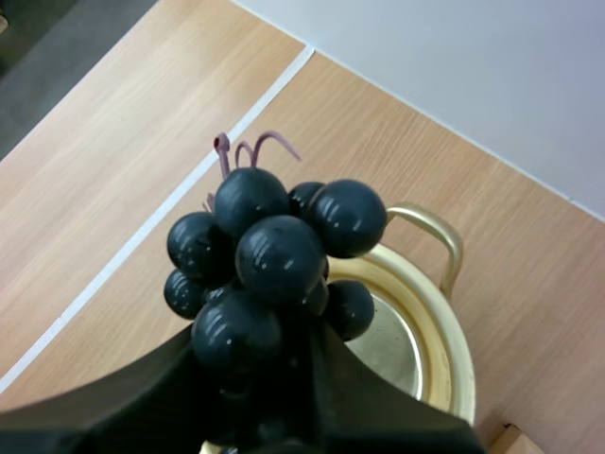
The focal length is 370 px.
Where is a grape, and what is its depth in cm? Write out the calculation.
Location: (273, 256)
Edges: (244, 234), (317, 283)
Size in the image = √((317 − 244)² + (283 − 234)²) = 88 px
Physical size ≈ 2.3 cm
Distance = focal length × physical size / size in the image = 370 × 2.3 / 88 = 9.7 cm
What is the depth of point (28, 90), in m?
1.334
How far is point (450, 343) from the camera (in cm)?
18.8
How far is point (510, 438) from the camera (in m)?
0.216
